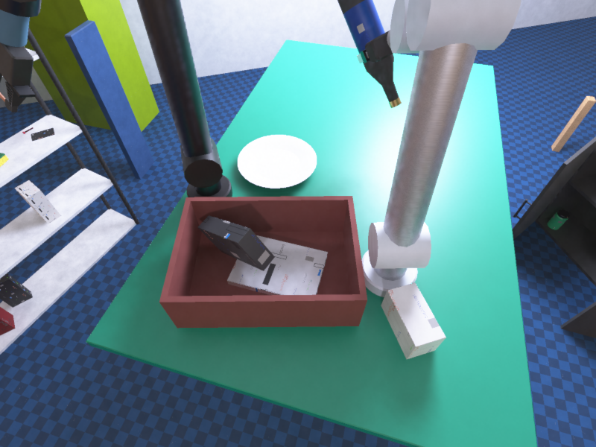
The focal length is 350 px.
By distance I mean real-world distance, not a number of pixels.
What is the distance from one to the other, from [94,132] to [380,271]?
97.94 inches

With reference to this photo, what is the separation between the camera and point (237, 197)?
0.805m

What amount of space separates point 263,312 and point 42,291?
1.563 metres

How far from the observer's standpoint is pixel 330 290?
2.586 feet

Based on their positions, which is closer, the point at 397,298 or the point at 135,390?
the point at 397,298

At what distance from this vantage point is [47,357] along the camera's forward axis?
60.09 inches

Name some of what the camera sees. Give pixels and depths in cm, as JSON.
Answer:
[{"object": "box", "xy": [237, 242], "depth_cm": 67.2}, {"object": "book", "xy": [284, 270], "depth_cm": 80.1}, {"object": "bottle", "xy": [364, 32], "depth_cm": 86.1}, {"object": "plate", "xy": [277, 161], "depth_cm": 105.4}]

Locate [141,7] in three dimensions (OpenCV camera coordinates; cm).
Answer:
(-25.8, -35.6, 58.2)

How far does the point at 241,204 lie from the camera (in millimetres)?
809

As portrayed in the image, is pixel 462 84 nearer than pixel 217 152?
Yes

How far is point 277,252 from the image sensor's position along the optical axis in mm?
831

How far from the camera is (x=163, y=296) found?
2.139 ft

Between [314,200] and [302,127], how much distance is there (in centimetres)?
44.7

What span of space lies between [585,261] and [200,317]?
6.543ft

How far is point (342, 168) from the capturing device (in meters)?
1.038

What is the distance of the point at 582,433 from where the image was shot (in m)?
1.340

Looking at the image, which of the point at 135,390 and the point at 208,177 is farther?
the point at 135,390

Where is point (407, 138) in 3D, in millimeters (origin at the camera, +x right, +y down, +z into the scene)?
(169, -132, 548)
